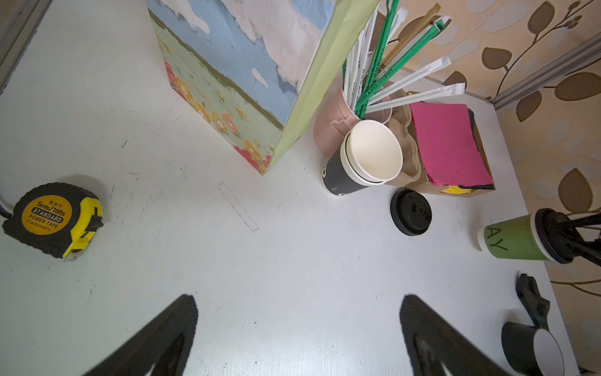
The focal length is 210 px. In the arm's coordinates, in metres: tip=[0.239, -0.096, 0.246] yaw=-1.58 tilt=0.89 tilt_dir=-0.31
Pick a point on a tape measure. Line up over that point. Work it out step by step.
Tape measure: at (53, 218)
Going straight down, the gripper lands at: (239, 287)
Offset right in the image ≈ -0.211 m
Offset up in the image ≈ 0.071 m
Image right, in the arm's axes = (cos(yaw), sin(yaw)) = (cos(-1.58), sin(-1.58)) = (-0.009, -1.000)
Image up, in the arm's axes = (-sin(yaw), cos(yaw)) = (1.000, -0.009)
Move = offset right × image right + offset up × image up = -0.211 × (-0.009, -1.000) + 0.071 × (1.000, -0.009) = (0.073, 0.210) m
Goal = tip + move = (0.239, -0.096) + (0.073, 0.210) = (0.312, 0.114) m
Distance to move = √(0.073² + 0.210²) = 0.222 m
Lined up already (within 0.02 m)? 0.222 ≥ 0.02, so no
